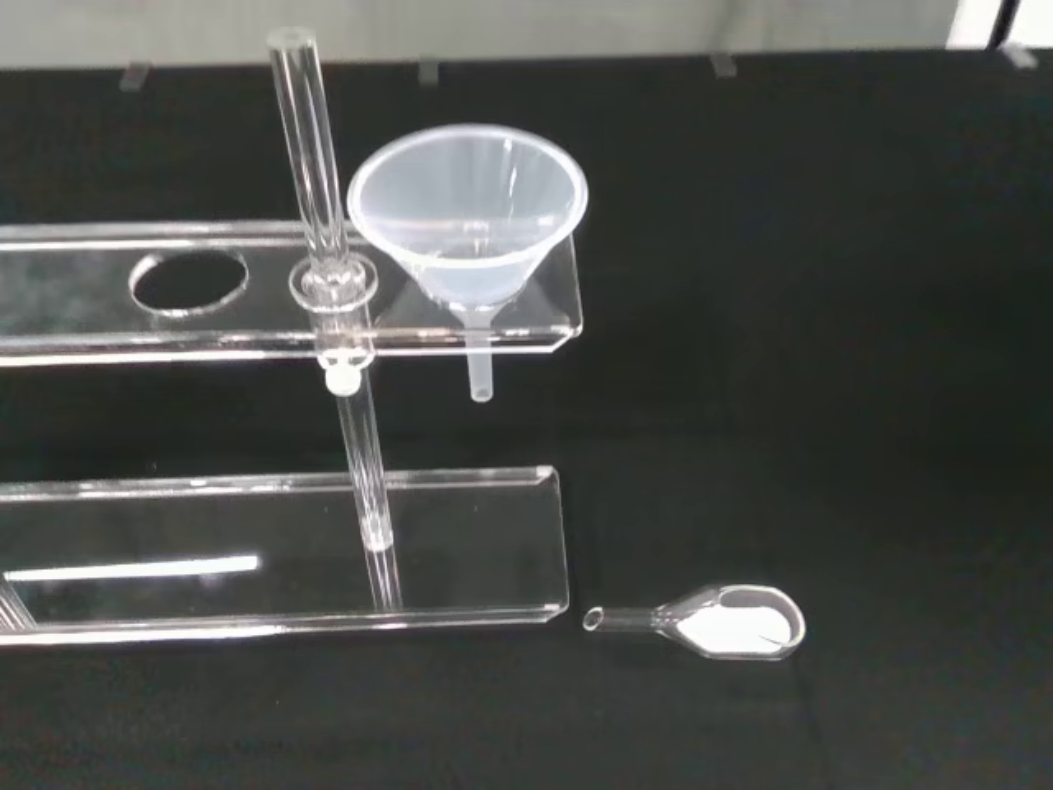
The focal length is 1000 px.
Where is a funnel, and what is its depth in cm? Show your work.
Position in the image: (469, 204)
Opposite edges: (348, 188), (528, 278)
Size in pixels = sqrt((528 - 348)^2 + (278 - 188)^2) = 201 px
True size ≈ 7.8 cm
Distance = focal length * true size / size in pixels = 1000 * 7.8 / 201 = 38.8 cm
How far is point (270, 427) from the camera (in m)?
0.598
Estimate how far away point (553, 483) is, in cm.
57.1
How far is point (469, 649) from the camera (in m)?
0.495
